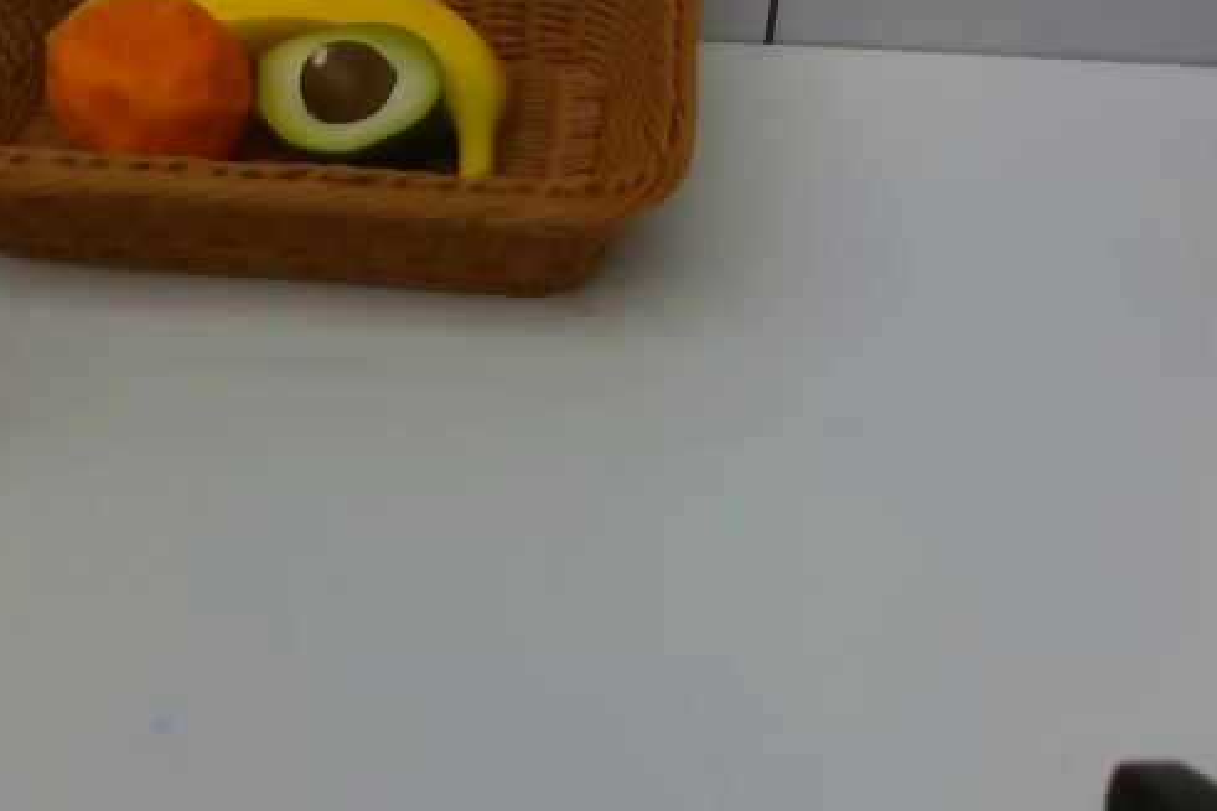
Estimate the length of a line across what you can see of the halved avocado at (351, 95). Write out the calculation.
Physical size: about 7.3 cm
Edges: (256, 95), (442, 95)
Size in the image = 442 - 256 = 186 px
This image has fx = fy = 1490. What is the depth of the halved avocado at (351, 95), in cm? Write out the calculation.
Distance from the camera = focal length * physical size / size in the image = 1490 * 7.3 / 186 = 58.5 cm
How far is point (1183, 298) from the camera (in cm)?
56.3
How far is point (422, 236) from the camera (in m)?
0.525
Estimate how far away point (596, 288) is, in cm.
56.8
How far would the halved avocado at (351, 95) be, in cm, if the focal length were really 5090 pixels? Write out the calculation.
Distance from the camera = focal length * physical size / size in the image = 5090 * 7.3 / 186 = 199.8 cm
